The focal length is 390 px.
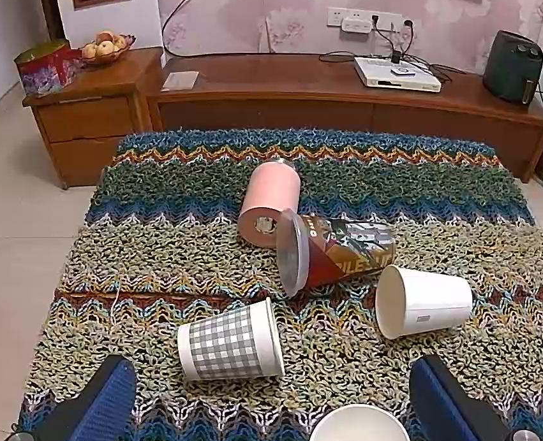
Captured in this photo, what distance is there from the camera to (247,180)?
0.55 m

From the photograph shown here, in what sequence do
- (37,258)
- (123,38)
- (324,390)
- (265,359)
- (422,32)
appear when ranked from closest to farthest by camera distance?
(265,359) < (324,390) < (37,258) < (123,38) < (422,32)

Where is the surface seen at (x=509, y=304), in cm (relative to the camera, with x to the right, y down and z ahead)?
(28.3, 9.4, 39.5)

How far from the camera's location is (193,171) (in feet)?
1.85

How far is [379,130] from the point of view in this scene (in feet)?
4.78

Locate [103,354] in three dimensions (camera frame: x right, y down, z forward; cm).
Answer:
(-17.3, 13.4, 36.0)

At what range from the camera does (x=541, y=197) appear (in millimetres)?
1551

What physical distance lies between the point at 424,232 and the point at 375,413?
0.28 meters

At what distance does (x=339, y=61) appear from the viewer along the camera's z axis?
160.9 centimetres

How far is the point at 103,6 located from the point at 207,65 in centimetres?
53.8

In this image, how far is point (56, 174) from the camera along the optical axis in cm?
164.0

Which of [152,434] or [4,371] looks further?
[4,371]

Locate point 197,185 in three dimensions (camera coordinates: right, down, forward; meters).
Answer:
(-0.103, -0.049, 0.540)

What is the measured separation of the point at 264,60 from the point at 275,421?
1.56m

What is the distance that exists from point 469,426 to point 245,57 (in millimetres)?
1743

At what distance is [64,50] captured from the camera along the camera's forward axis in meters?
1.20

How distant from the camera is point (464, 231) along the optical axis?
479mm

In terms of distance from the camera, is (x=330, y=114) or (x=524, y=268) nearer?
(x=524, y=268)

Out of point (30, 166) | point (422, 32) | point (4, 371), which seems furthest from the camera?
point (30, 166)

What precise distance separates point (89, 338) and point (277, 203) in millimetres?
251

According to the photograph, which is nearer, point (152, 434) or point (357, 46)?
point (152, 434)

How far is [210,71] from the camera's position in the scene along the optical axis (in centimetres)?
153.3

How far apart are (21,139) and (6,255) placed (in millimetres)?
958
